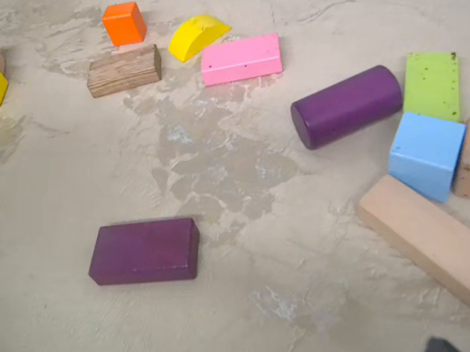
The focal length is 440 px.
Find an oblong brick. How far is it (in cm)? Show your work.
Pixel: (143, 252)
Edges: (92, 255), (198, 247)
Span in the image = sqrt((198 - 92)**2 + (255 - 247)**2) = 106 px
True span ~ 6.2 cm
Depth = focal length * true span / span in the image = 440 * 6.2 / 106 = 25.7 cm
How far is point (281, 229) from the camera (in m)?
0.248
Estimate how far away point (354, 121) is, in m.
0.261
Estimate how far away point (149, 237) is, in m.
0.249
